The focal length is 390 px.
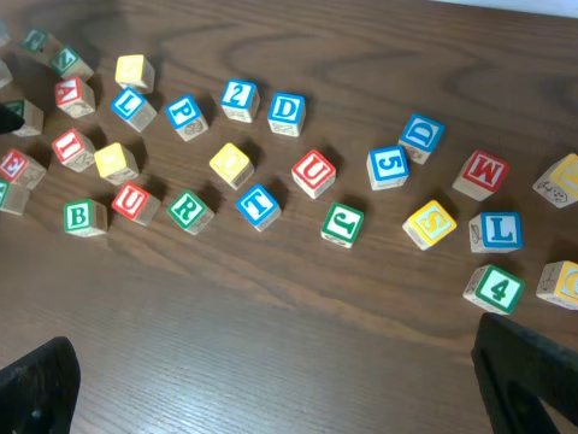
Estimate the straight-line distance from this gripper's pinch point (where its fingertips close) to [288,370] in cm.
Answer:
28.0

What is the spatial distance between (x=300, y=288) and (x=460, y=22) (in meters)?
0.320

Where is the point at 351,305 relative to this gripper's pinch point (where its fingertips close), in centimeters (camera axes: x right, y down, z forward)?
(6.3, 4.7, 26.7)

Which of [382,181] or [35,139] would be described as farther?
[35,139]

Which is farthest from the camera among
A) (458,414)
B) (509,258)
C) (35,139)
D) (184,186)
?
(35,139)

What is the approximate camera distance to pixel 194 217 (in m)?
0.364

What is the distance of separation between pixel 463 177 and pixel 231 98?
22.8cm

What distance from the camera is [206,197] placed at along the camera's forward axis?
39.9 cm

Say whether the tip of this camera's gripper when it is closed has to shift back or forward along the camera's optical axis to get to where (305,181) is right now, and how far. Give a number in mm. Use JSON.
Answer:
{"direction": "forward", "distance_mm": 266}

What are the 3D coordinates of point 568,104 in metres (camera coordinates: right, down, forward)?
(0.263, -0.106, 0.383)

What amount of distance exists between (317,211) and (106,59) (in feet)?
1.026

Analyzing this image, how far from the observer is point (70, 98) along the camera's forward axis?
1.340 ft

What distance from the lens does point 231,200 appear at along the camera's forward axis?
396mm

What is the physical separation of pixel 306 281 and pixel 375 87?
8.26 inches

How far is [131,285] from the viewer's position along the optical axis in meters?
0.387

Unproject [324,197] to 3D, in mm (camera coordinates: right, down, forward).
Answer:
(34, -20, 387)

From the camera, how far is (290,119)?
0.375 metres

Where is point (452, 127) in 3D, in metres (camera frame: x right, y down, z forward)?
(0.158, -0.087, 0.389)

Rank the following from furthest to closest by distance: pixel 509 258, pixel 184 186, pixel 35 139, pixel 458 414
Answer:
pixel 35 139
pixel 184 186
pixel 509 258
pixel 458 414

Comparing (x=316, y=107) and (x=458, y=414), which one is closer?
(x=458, y=414)

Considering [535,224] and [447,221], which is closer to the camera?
[447,221]

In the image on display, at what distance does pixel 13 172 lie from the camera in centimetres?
39.6

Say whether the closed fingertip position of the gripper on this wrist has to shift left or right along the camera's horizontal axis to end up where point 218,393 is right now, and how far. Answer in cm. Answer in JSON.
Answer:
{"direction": "left", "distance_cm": 5.8}

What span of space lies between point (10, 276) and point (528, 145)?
21.36 inches

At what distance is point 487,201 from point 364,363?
0.185m

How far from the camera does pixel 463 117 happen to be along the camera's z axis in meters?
0.390

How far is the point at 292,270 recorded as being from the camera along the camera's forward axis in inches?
14.73
